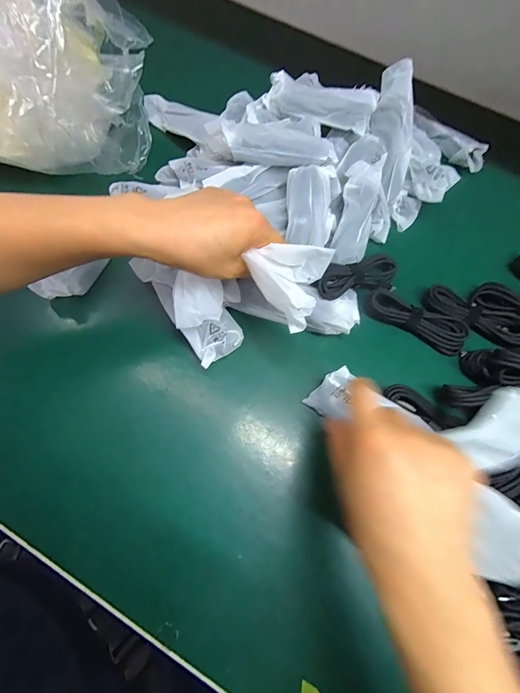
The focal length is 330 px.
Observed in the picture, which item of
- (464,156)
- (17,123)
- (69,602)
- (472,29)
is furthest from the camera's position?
(472,29)

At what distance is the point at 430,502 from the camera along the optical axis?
6.94 inches

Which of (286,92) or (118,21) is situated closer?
(118,21)

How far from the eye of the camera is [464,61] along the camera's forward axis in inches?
43.84

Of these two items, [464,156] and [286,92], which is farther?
[464,156]

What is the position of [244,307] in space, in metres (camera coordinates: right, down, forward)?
(-0.017, -0.042, 0.351)

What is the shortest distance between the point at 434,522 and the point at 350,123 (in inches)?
16.03

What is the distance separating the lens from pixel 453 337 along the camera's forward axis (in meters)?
0.35

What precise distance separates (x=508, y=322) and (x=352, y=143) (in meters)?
0.27

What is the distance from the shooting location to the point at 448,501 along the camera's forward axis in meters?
0.18

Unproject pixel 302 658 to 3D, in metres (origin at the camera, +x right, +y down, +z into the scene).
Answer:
(0.033, 0.243, 0.254)

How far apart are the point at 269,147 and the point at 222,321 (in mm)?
196

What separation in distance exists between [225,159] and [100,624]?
468 mm

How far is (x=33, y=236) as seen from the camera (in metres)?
0.22

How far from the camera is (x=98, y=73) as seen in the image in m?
0.30

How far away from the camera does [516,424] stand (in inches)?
9.35

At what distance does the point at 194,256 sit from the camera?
0.25 m

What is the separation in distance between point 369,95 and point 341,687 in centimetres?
57.7

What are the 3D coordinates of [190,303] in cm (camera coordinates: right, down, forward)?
(-6.3, -3.9, 29.6)

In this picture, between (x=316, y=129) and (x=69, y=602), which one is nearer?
(x=69, y=602)

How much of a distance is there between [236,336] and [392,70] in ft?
1.19

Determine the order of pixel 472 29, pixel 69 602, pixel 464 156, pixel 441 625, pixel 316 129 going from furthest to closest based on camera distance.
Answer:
pixel 472 29 > pixel 464 156 > pixel 316 129 > pixel 69 602 > pixel 441 625

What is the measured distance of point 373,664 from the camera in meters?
0.26
